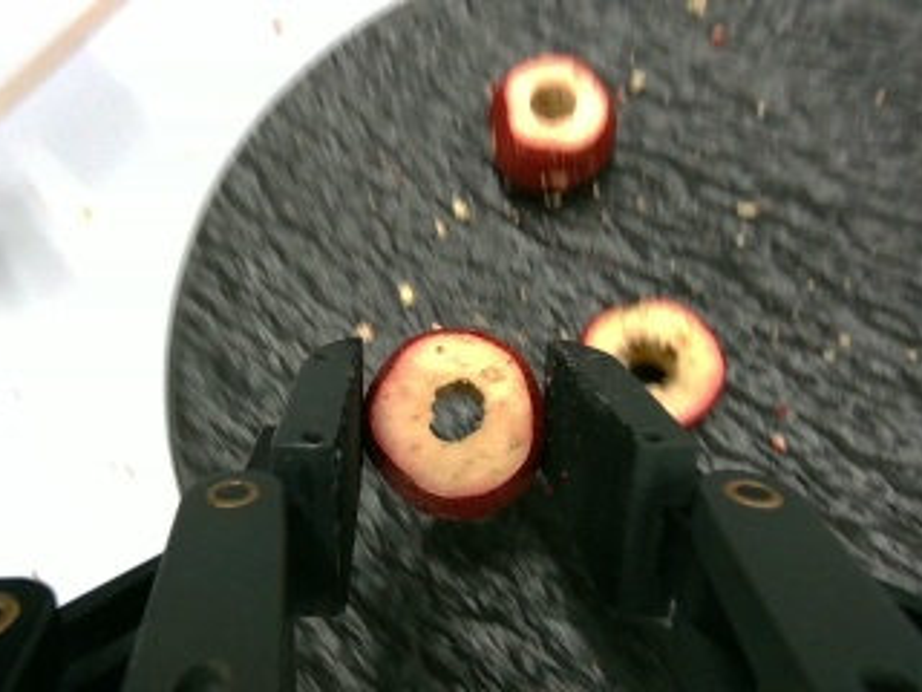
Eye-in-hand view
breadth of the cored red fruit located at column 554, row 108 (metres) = 0.028
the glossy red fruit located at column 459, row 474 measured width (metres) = 0.023
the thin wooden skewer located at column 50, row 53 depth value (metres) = 0.243
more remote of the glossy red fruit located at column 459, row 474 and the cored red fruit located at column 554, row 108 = cored red fruit
